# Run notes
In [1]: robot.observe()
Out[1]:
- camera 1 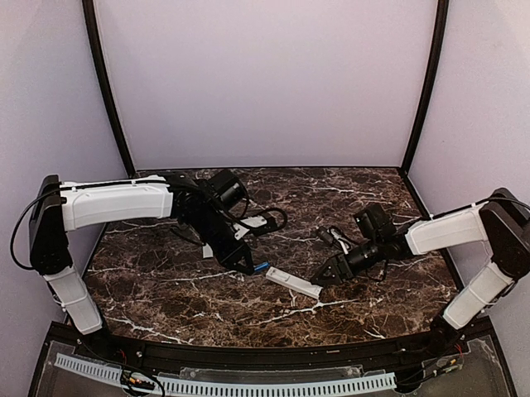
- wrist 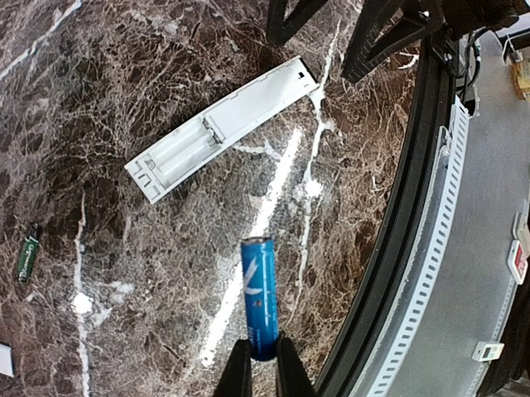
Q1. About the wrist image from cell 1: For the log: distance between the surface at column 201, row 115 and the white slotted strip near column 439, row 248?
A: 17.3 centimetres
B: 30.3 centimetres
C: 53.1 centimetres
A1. B

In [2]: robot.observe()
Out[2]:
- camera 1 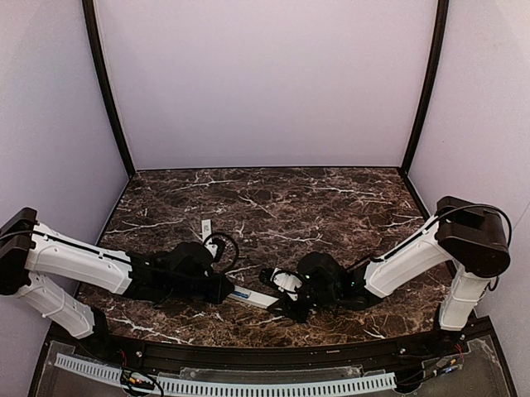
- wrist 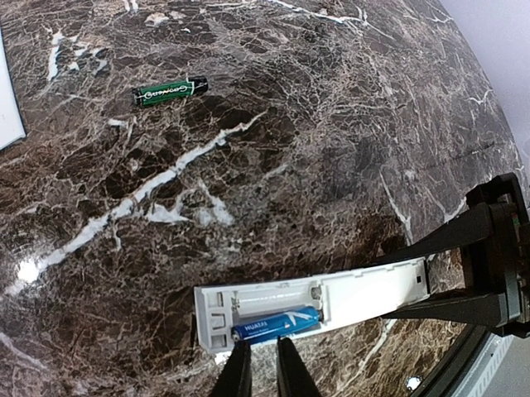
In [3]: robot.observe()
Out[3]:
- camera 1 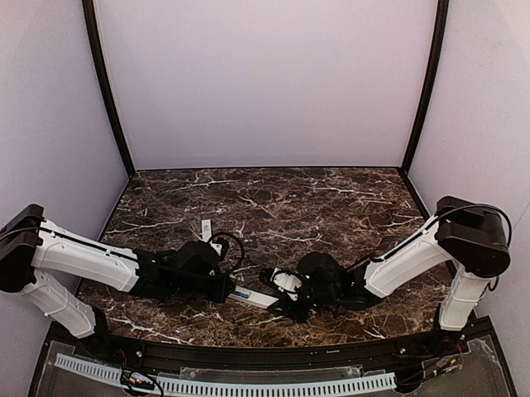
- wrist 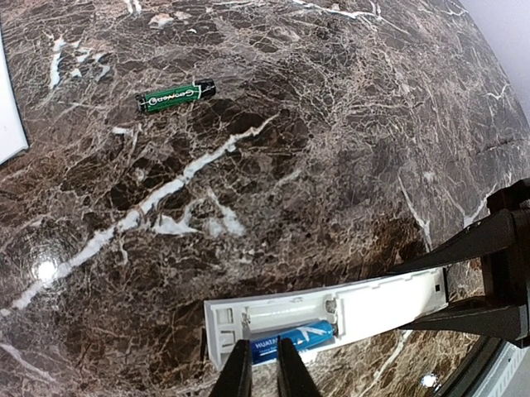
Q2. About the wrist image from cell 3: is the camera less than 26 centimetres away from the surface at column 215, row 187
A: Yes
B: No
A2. A

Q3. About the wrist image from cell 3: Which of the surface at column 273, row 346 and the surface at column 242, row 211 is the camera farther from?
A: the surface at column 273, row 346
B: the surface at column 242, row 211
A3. B

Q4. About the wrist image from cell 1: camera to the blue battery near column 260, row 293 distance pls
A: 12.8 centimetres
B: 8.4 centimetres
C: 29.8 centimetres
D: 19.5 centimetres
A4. B

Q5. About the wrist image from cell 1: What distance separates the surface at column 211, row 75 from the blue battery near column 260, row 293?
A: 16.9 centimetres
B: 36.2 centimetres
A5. A

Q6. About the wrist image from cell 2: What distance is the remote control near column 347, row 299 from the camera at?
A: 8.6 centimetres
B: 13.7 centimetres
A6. B

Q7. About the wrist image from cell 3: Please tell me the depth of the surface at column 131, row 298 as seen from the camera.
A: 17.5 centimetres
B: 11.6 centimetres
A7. B

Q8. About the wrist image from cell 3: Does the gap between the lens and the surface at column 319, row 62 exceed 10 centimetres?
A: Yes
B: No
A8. A

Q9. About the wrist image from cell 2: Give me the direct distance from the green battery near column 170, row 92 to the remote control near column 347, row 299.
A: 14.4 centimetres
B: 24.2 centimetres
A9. A

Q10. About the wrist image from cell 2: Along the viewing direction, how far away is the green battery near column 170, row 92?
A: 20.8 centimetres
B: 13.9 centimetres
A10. B

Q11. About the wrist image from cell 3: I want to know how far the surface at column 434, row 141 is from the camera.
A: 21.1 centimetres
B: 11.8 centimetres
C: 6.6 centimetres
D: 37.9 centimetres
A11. A

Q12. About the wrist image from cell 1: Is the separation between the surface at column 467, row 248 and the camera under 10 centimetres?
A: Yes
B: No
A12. B

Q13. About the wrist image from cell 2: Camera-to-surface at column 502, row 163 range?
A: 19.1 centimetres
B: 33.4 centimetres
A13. B

